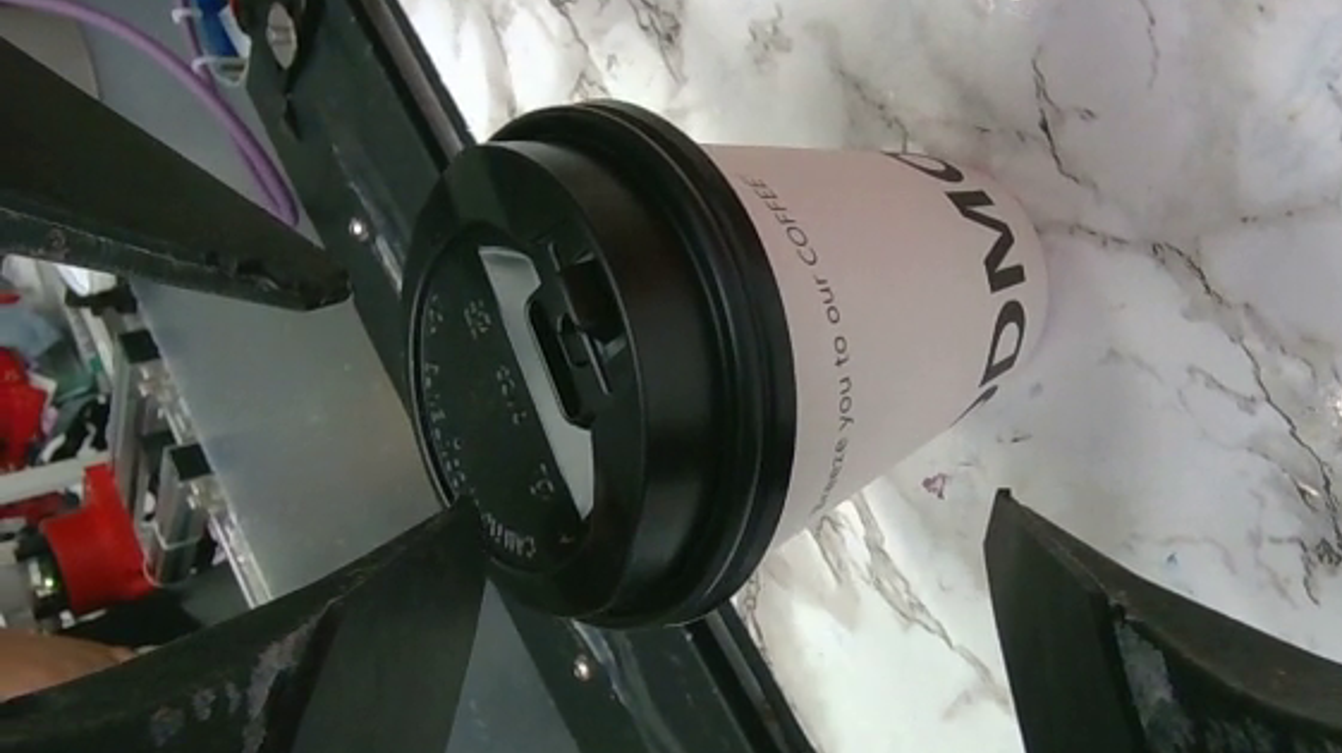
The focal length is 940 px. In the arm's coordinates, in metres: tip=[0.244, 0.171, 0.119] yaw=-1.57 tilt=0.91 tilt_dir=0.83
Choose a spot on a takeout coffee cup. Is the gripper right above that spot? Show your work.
Takeout coffee cup: at (682, 340)
Where the gripper would land: (734, 528)
Offset right in the image ≈ 0.004 m
Offset up in the image ≈ 0.033 m
Image right, in the arm's axes = (cos(yaw), sin(yaw)) = (cos(-1.57), sin(-1.57)) = (0.001, -1.000)
Image up, in the arm's axes = (-sin(yaw), cos(yaw)) = (1.000, 0.001)
Move = offset right × image right + offset up × image up = 0.004 × (0.001, -1.000) + 0.033 × (1.000, 0.001) = (0.033, -0.004) m
Target = tip + move = (0.244, 0.171) + (0.033, -0.004) = (0.277, 0.167) m
Length of the move = √(0.033² + (-0.004)²) = 0.033 m
Lined up (within 0.02 m)? 0.033 ≥ 0.02, so no
